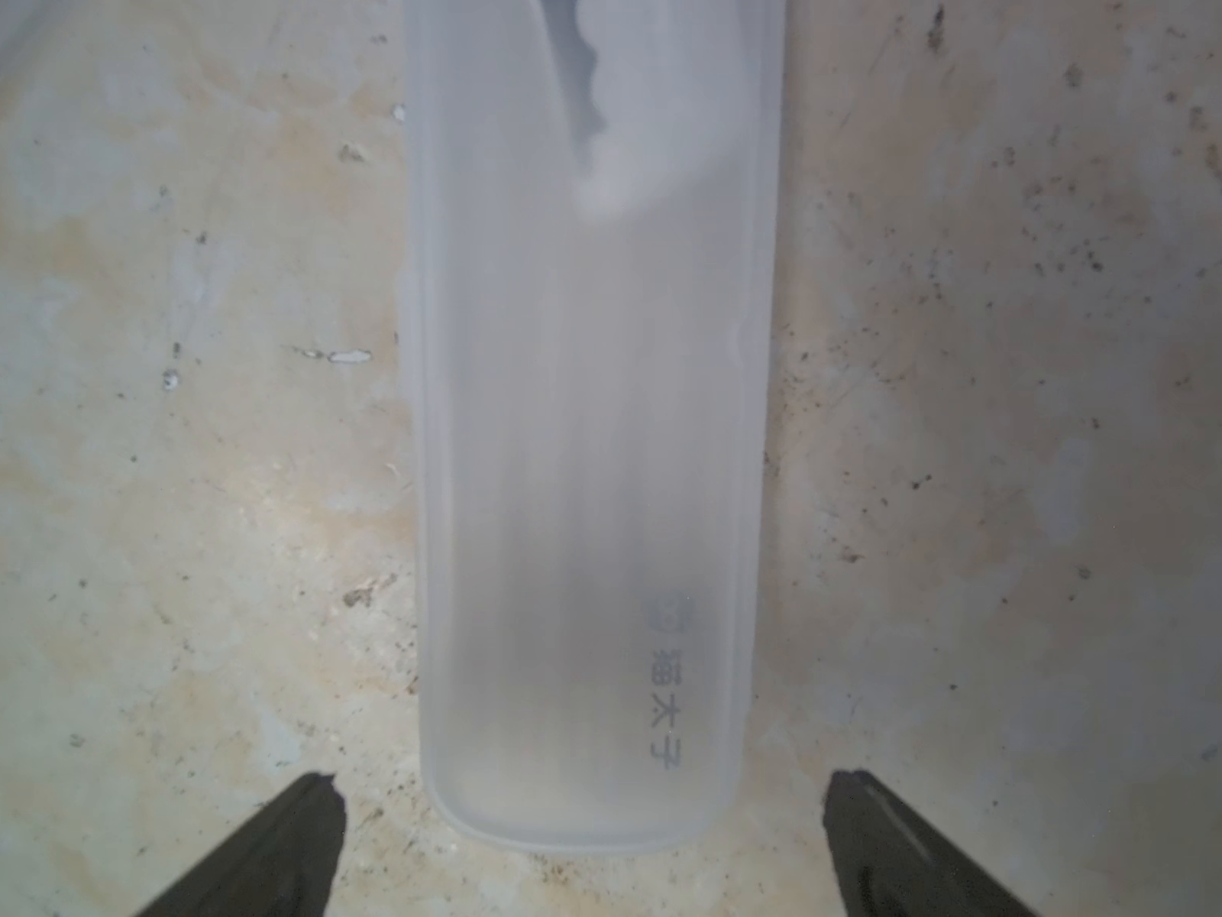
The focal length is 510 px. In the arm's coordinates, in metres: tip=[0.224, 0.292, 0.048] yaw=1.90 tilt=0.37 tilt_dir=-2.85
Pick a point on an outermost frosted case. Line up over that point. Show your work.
Outermost frosted case: at (586, 322)
Spot straight below the gripper: (586, 685)
Gap right in the picture ≈ 0.000 m
Gap up in the picture ≈ 0.083 m
Picture right, in the arm's axes = (cos(yaw), sin(yaw)) = (cos(1.90), sin(1.90)) = (-0.323, 0.946)
Picture up, in the arm's axes = (-sin(yaw), cos(yaw)) = (-0.946, -0.323)
Move = gap right × picture right + gap up × picture up = 0.000 × (-0.323, 0.946) + 0.083 × (-0.946, -0.323) = (-0.079, -0.027) m
Target = tip + move = (0.224, 0.292) + (-0.079, -0.027) = (0.145, 0.265) m
Distance to move = √((-0.079)² + (-0.027)²) = 0.083 m
Lined up to begin with (within 0.02 m)? 0.083 ≥ 0.02, so no
